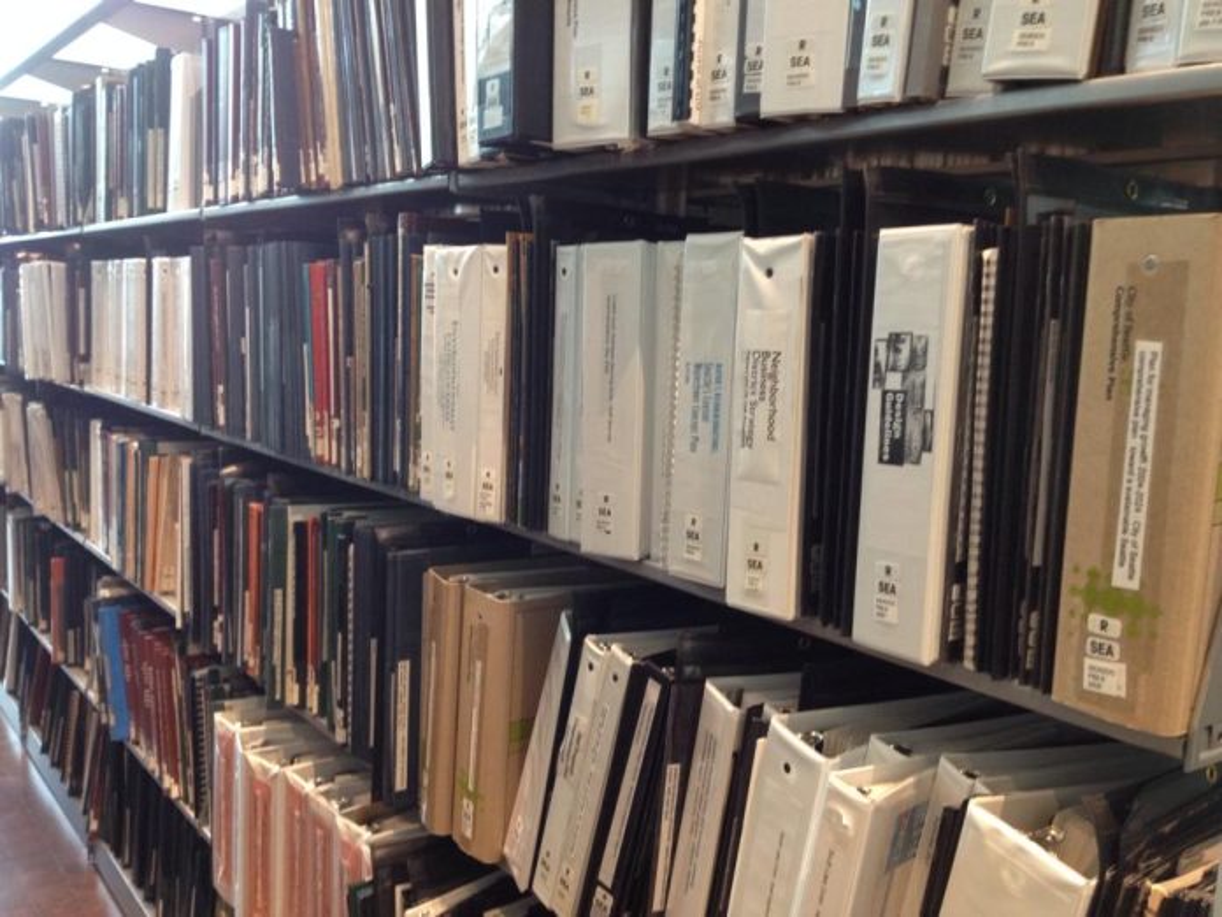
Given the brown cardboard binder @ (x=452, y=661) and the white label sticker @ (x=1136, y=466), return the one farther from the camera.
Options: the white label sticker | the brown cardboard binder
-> the brown cardboard binder
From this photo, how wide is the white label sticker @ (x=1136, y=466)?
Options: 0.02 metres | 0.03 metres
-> 0.02 metres
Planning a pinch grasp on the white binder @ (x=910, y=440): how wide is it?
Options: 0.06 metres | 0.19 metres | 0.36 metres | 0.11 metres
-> 0.06 metres
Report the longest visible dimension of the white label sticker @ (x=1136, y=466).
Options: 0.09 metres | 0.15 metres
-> 0.15 metres
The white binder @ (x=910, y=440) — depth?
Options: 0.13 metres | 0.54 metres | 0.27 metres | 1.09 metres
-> 1.09 metres
